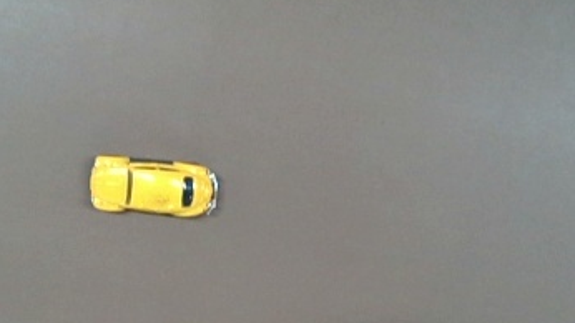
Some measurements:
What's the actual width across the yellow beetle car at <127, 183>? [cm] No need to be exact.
Approximately 4 centimetres.

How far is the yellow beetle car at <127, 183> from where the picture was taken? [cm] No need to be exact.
54 centimetres, roughly.

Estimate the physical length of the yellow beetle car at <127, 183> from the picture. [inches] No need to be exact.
Estimated 4 inches.

